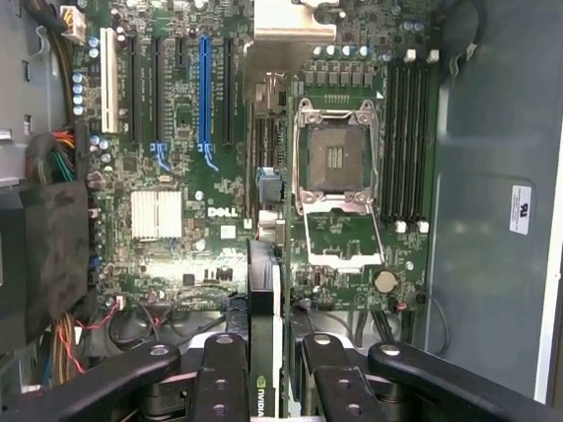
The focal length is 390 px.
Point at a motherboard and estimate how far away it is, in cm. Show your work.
Position in the image: (186, 148)
Edges: (89, 137), (434, 137)
Size in pixels = 434 − 89 = 345 px
Real size ≈ 30.4 cm
Depth = focal length × real size / size in pixels = 390 × 30.4 / 345 = 34.4 cm
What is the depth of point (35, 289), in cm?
24.7
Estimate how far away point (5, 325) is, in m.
0.227
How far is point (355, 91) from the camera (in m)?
0.340
